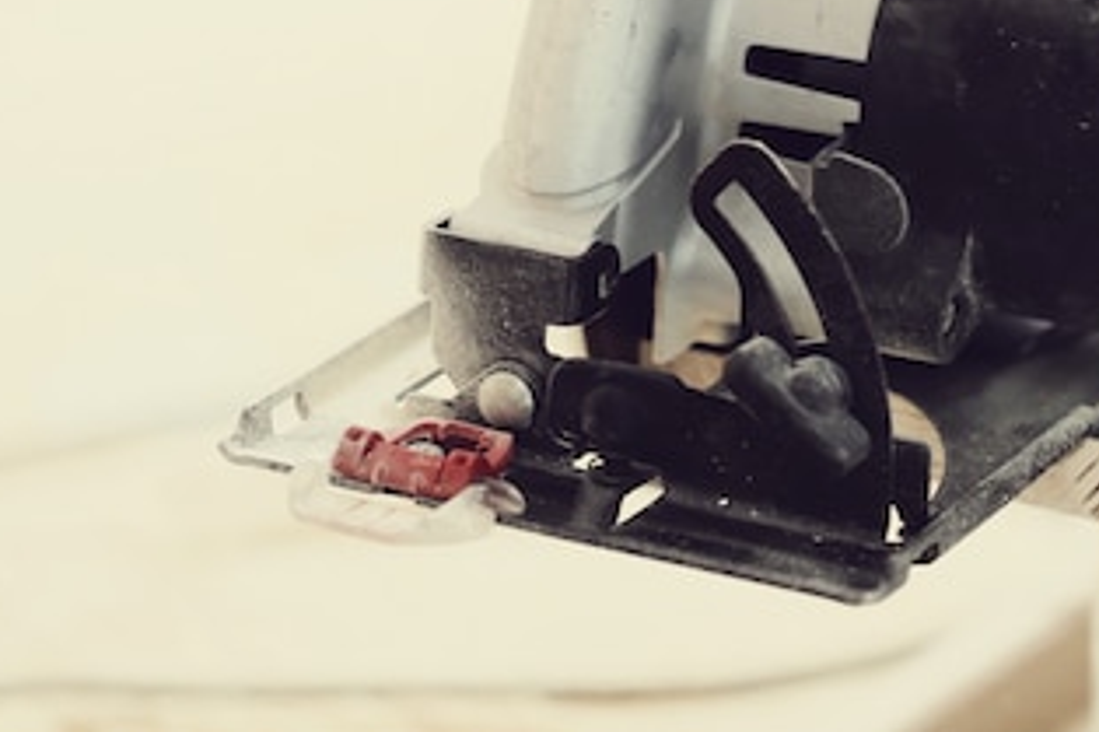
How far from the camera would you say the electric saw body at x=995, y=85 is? The camera is 0.816 m from the electric saw body at x=995, y=85.
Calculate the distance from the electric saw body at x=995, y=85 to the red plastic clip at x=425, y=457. Roughly 0.116 m.
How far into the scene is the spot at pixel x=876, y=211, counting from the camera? About 0.823 m from the camera.
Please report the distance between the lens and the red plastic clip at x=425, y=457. Around 0.802 m.
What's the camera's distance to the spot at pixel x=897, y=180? 0.824 m from the camera.
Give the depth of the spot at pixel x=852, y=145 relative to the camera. 0.829 m from the camera.
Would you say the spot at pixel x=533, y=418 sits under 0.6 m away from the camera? no
